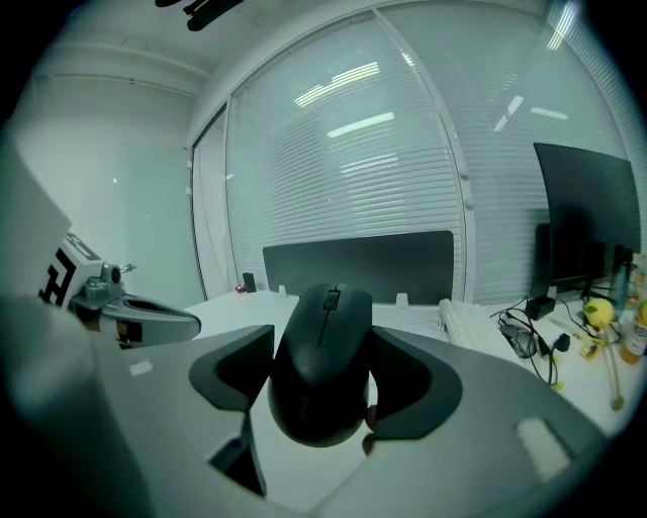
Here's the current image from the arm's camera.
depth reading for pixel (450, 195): 374 mm
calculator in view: no
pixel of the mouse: (325, 354)
